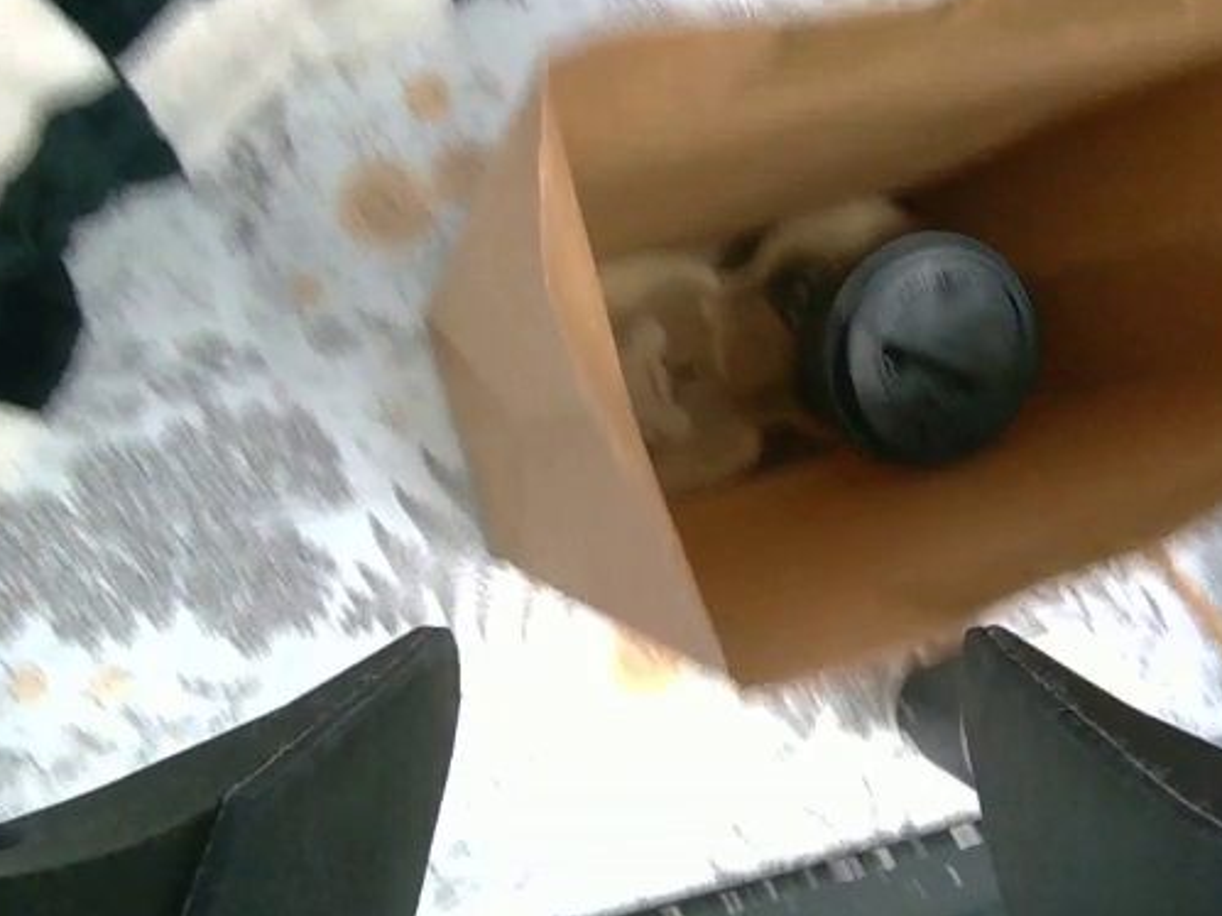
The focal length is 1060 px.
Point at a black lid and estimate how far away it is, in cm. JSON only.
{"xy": [929, 353], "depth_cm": 40.1}
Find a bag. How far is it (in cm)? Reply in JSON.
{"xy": [1188, 131], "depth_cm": 34.0}
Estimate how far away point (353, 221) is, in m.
0.462
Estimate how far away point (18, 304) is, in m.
0.394
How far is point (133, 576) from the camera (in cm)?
43.2
